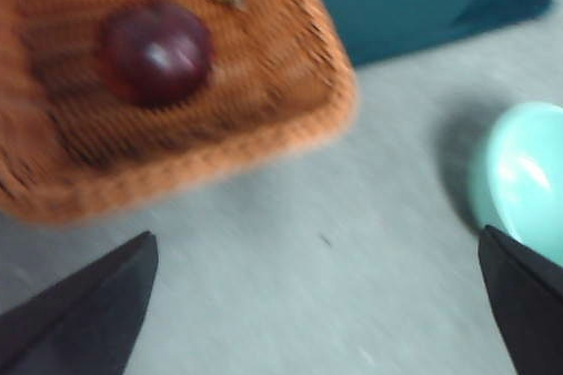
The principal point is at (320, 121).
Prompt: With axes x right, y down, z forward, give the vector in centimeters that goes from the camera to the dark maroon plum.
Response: (-8.4, -3.6, 25.7)

